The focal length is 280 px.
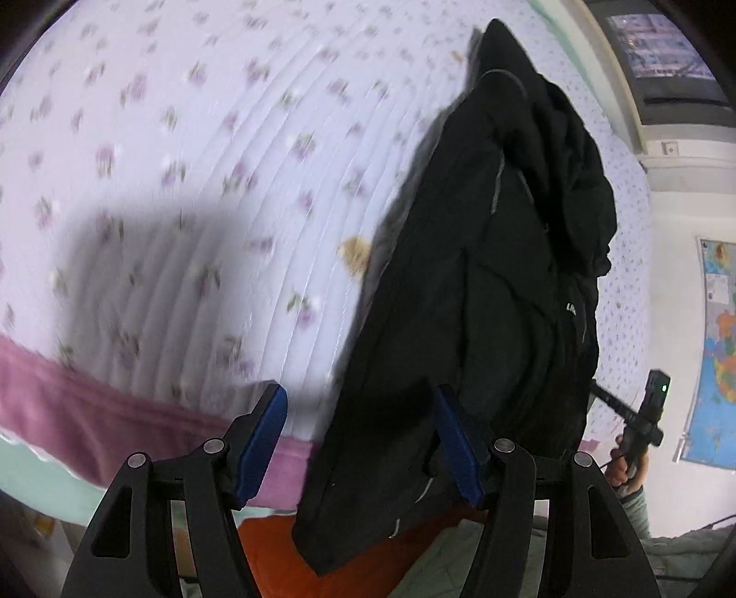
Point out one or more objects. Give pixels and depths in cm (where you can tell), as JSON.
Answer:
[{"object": "bed", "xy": [194, 183], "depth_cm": 10.2}, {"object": "pink border strip", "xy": [91, 414]}]

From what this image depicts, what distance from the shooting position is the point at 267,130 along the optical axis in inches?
4.64

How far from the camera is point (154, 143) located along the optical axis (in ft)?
0.286

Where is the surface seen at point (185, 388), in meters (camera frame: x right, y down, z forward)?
(-0.079, 0.033, 0.106)

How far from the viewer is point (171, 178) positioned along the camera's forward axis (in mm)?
96

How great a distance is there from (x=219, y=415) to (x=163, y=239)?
0.083m

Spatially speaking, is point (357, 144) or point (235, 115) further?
point (357, 144)

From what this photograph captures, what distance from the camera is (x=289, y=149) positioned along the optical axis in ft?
0.412

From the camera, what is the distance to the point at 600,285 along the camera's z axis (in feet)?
1.776

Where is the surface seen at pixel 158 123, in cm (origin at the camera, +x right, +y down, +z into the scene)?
(-9.9, -9.2, 8.6)

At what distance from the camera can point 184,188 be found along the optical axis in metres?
0.100

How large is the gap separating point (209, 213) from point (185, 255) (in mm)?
22

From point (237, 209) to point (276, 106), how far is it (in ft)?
0.212

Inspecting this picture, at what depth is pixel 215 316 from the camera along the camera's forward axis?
11.4cm

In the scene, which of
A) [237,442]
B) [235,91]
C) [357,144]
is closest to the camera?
[237,442]

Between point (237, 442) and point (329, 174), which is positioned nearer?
point (237, 442)

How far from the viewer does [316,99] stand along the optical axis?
131mm
